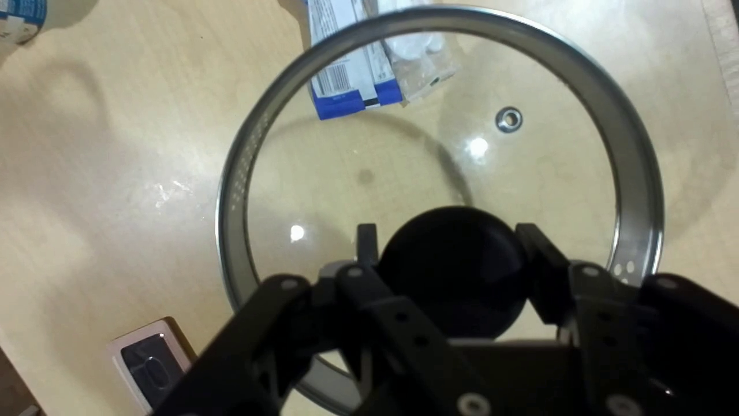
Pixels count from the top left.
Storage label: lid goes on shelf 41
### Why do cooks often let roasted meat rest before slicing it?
Resting helps the meat hold on to its juices when it is cut.

### Estimate the distance from the camera to point (589,292).
~11.6 centimetres.

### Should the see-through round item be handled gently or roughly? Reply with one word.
Gently

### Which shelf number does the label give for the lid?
The label says the lid goes on shelf 41.

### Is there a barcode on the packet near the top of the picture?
Yes, there is.

### In this picture, how far from the camera is the round knob at (453,265)?
~14.1 centimetres.

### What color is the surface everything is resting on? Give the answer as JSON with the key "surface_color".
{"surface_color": "light tan"}

